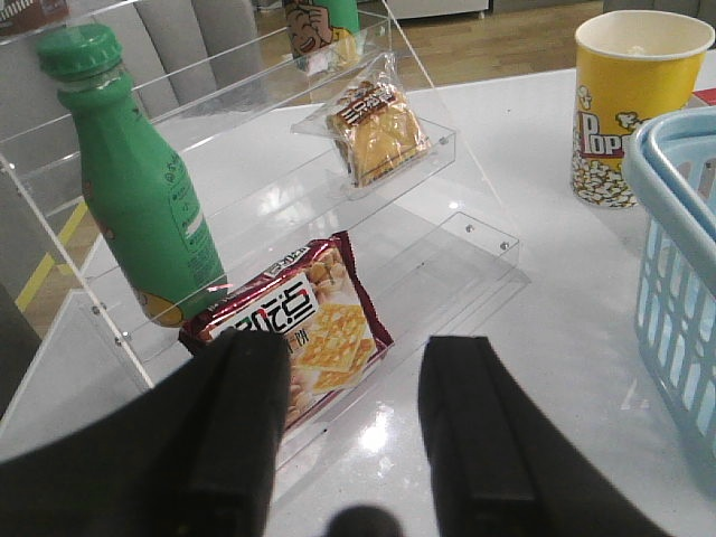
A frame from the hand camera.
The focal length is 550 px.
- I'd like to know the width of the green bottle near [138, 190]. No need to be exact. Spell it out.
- Sixty-two millimetres.
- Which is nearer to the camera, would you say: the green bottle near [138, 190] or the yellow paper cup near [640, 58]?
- The green bottle.
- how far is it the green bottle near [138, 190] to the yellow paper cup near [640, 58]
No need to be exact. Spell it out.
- Four hundred twenty-six millimetres.
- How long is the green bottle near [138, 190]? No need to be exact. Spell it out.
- One hundred ninety-seven millimetres.
